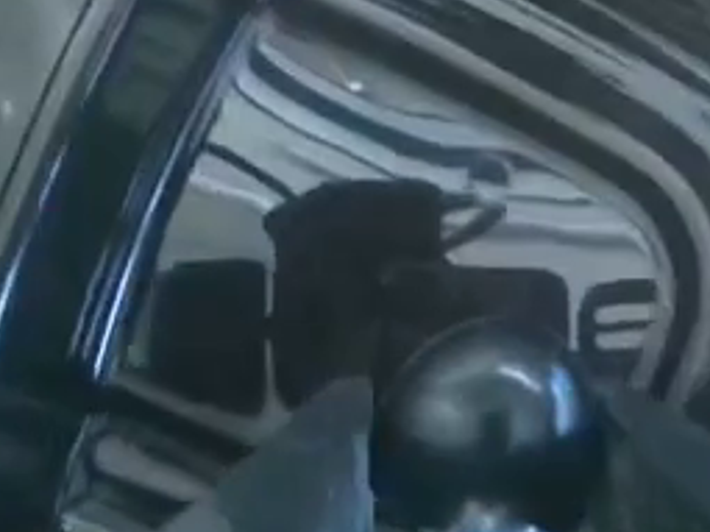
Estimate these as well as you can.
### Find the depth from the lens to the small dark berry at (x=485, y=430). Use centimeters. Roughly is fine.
9cm

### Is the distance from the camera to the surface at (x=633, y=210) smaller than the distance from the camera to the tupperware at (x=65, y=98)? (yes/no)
no

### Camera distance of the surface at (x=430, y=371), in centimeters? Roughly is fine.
10cm

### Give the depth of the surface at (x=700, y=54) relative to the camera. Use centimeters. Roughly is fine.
14cm

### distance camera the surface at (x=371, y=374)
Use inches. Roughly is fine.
6in

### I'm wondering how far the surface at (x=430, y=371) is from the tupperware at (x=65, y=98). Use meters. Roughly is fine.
0.07m

